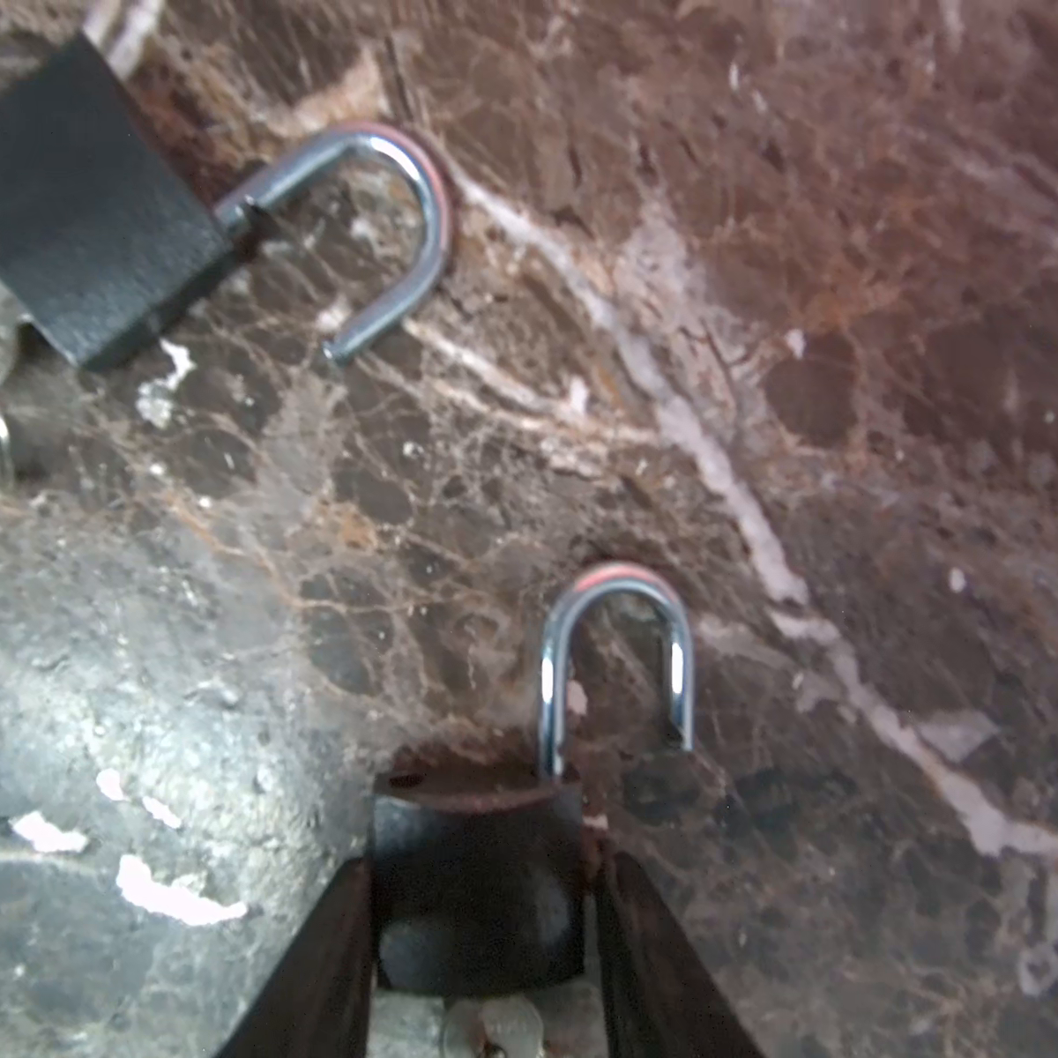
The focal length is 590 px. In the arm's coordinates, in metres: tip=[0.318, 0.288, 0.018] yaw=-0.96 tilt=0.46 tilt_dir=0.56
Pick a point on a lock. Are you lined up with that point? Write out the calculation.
Lock: pixel (477, 879)
Where the gripper would land: (476, 888)
Gap right in the image ≈ 0.000 m
Gap up in the image ≈ 0.006 m
Image right, in the arm's axes = (cos(yaw), sin(yaw)) = (cos(-0.96), sin(-0.96)) = (0.574, -0.819)
Image up, in the arm's axes = (-sin(yaw), cos(yaw)) = (0.819, 0.574)
Move = gap right * image right + gap up * image up = 0.000 * (0.574, -0.819) + 0.006 * (0.819, 0.574) = (0.005, 0.003) m
Target = tip + move = (0.318, 0.288) + (0.005, 0.003) = (0.323, 0.291) m
Distance to move = sqrt(0.005^2 + 0.003^2) = 0.006 m
Lined up (within 0.02 m)? 0.006 < 0.02, so yes
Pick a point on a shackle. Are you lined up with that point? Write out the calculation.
Shackle: pixel (616, 579)
Where the gripper would land: (476, 888)
Gap right in the image ≈ 0.023 m
Gap up in the image ≈ 0.046 m
Image right, in the arm's axes = (cos(yaw), sin(yaw)) = (cos(-0.96), sin(-0.96)) = (0.574, -0.819)
Image up, in the arm's axes = (-sin(yaw), cos(yaw)) = (0.819, 0.574)
Move = gap right * image right + gap up * image up = 0.023 * (0.574, -0.819) + 0.046 * (0.819, 0.574) = (0.051, 0.008) m
Target = tip + move = (0.318, 0.288) + (0.051, 0.008) = (0.369, 0.296) m
Distance to move = sqrt(0.051^2 + 0.008^2) = 0.052 m
Lined up (within 0.02 m)? 0.052 >= 0.02, so no
